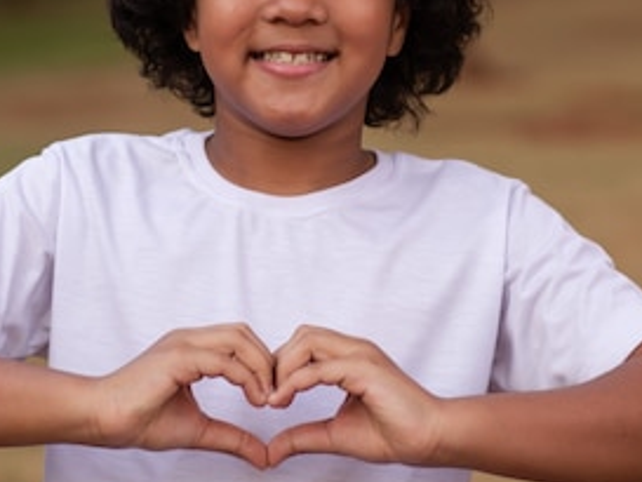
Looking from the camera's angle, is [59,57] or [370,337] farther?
[59,57]

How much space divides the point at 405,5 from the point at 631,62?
595 inches

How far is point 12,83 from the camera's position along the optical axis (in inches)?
702

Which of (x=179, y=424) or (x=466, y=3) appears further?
(x=466, y=3)

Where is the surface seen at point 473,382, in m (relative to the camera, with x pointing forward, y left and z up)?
(2.02, -0.15, -0.14)

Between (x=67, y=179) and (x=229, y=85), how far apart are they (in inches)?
7.5

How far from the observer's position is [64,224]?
2.05 metres

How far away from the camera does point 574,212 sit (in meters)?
9.79

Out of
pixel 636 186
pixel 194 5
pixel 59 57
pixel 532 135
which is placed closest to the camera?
pixel 194 5

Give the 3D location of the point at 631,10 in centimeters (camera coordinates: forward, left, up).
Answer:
(2254, -342, 254)

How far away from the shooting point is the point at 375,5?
208cm

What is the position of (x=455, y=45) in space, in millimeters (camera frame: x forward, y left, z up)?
(2330, -153, 223)

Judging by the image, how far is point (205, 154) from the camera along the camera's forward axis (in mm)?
2156

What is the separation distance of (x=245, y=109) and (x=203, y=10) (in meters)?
0.12

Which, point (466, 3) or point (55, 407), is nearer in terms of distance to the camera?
point (55, 407)

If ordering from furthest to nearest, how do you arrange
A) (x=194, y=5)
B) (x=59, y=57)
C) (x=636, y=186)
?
(x=59, y=57) > (x=636, y=186) > (x=194, y=5)

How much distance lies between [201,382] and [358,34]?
1.26ft

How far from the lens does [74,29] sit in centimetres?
2448

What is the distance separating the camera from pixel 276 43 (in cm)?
205

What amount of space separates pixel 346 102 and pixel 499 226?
20cm

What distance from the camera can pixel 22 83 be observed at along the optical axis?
17.8 meters

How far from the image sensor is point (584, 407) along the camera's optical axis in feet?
6.02

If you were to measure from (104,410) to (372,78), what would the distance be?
1.68 ft
